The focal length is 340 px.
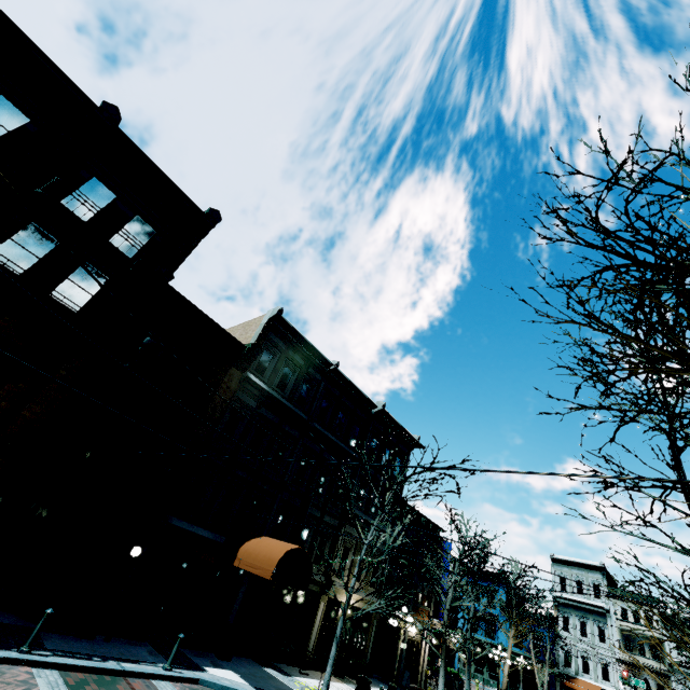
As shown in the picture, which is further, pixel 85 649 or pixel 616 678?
pixel 616 678

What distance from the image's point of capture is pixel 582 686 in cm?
3338

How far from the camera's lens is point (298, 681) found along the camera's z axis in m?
13.9

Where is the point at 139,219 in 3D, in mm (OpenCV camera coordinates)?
(-8525, -5213, 14320)

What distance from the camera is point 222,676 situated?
11.6 m

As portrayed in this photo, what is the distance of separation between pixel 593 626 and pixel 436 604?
24.9 metres

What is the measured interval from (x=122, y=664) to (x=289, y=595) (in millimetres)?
8704

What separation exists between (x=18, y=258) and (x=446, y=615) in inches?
1005

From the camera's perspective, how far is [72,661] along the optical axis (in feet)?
28.8

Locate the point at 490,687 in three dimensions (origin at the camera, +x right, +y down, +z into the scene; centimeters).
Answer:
(1596, 3767, 3797)

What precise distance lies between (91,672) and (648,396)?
13.5 m

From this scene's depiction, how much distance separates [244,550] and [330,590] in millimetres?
7081

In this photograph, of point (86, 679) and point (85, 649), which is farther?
point (85, 649)

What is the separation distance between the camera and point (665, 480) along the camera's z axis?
10.1ft

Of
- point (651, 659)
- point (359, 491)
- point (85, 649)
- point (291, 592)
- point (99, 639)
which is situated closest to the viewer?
point (85, 649)

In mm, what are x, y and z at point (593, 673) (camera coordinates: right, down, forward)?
(24828, 32799, 34469)

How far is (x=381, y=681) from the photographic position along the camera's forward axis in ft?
65.7

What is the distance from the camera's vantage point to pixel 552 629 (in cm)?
3784

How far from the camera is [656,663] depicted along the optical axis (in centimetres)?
3259

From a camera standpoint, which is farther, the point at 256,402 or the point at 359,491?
the point at 359,491

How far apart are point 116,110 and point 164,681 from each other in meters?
19.5

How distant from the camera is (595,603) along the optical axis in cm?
3712

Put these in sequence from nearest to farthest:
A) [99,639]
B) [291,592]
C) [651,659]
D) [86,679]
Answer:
1. [86,679]
2. [99,639]
3. [291,592]
4. [651,659]
